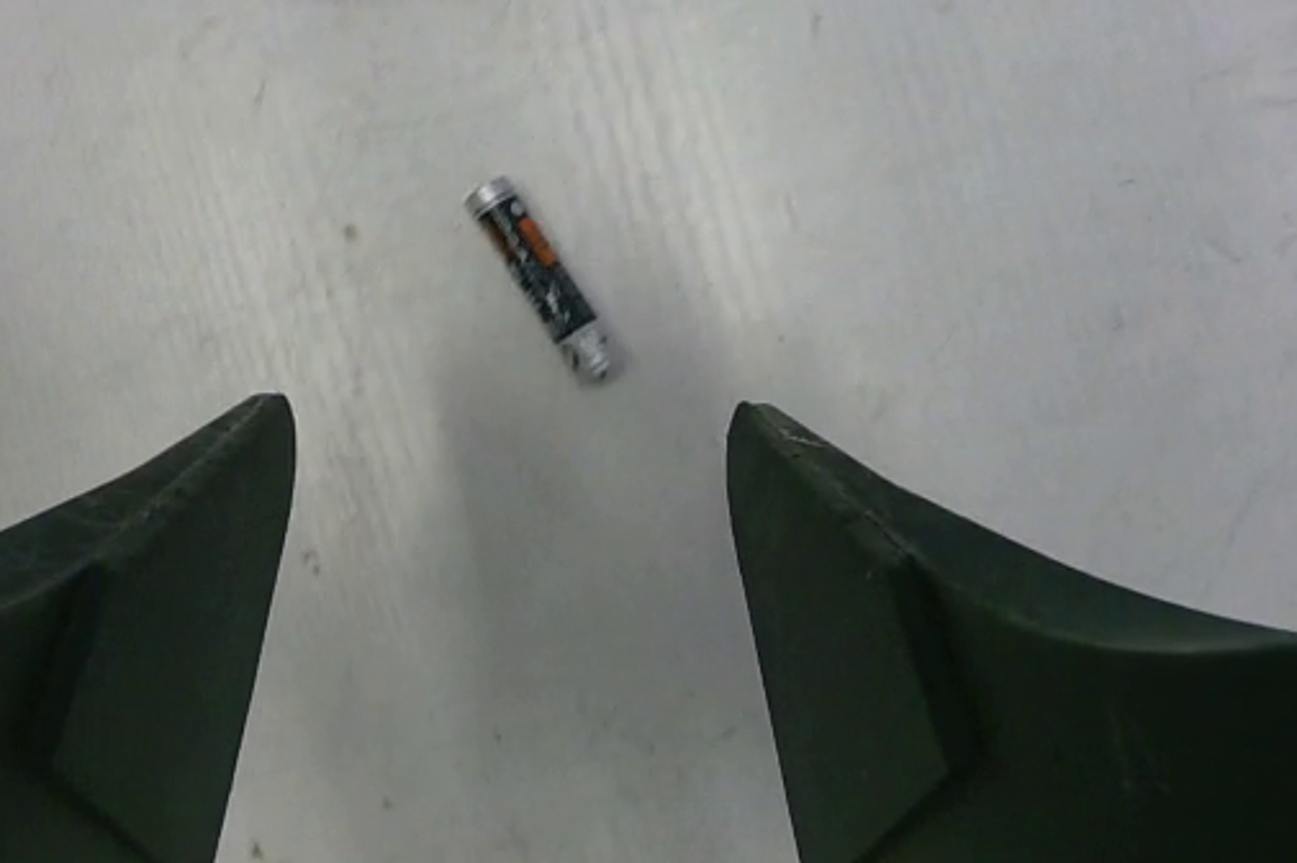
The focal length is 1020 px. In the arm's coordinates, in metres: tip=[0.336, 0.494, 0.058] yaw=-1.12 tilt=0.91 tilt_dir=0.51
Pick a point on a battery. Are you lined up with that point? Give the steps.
Battery: pixel (494, 201)
Where the gripper would land, going straight down: (528, 404)
Offset right in the image ≈ -0.006 m
Offset up in the image ≈ 0.040 m
Image right, in the arm's axes = (cos(yaw), sin(yaw)) = (cos(-1.12), sin(-1.12)) = (0.436, -0.900)
Image up, in the arm's axes = (-sin(yaw), cos(yaw)) = (0.900, 0.436)
Move = offset right × image right + offset up × image up = -0.006 × (0.436, -0.900) + 0.040 × (0.900, 0.436) = (0.033, 0.023) m
Goal = tip + move = (0.336, 0.494) + (0.033, 0.023) = (0.369, 0.517) m
Distance to move = √(0.033² + 0.023²) = 0.040 m
Lined up (within 0.02 m)? 0.040 ≥ 0.02, so no
